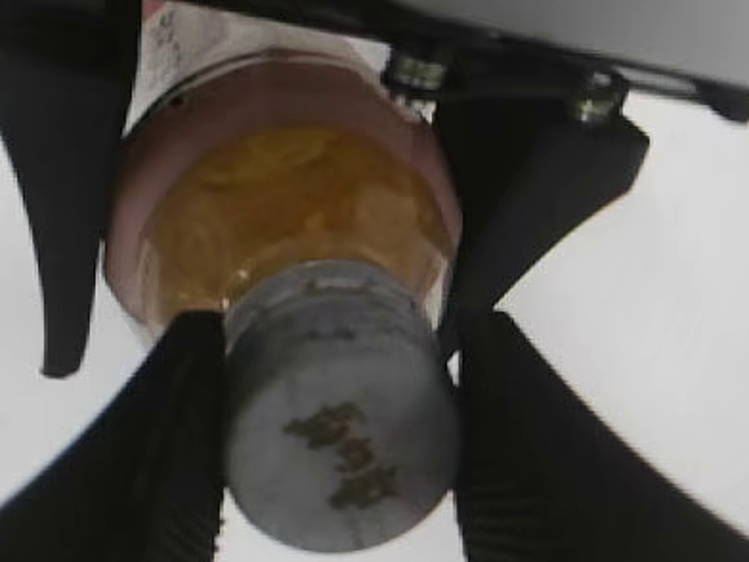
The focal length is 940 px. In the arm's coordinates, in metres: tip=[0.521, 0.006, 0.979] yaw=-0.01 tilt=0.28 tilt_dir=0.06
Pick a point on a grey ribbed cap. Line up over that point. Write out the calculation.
Grey ribbed cap: pixel (341, 429)
Spot straight below the gripper: (345, 389)
Gap right in the picture: about -0.007 m
Gap up in the picture: about 0.010 m (as if seen from straight overhead; perspective puts the point's pixel below the landing spot)
Picture right, in the arm's axes = (cos(yaw), sin(yaw)) = (cos(-0.01), sin(-0.01)) = (1.000, -0.010)
Picture up, in the arm's axes = (-sin(yaw), cos(yaw)) = (0.010, 1.000)
Move = gap right * picture right + gap up * picture up = -0.007 * (1.000, -0.010) + 0.010 * (0.010, 1.000) = (-0.007, 0.010) m
Target = tip + move = (0.521, 0.006) + (-0.007, 0.010) = (0.514, 0.016) m
Length of the move = sqrt((-0.007)^2 + 0.010^2) = 0.012 m
Lined up already (within 0.02 m)? 0.012 < 0.02, so yes
